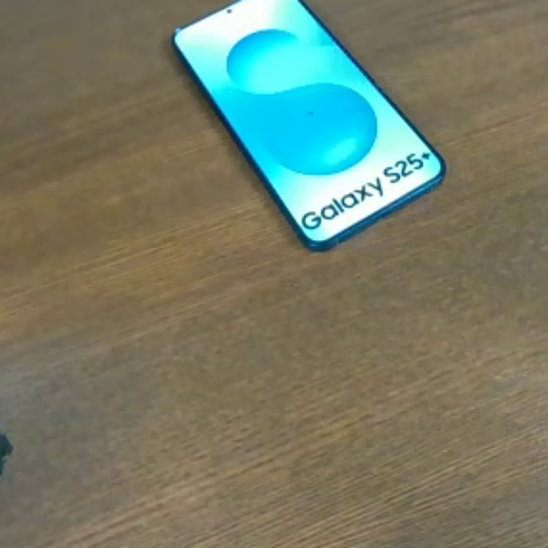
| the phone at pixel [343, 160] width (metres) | 0.07 |
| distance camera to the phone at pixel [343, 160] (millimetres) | 291 |
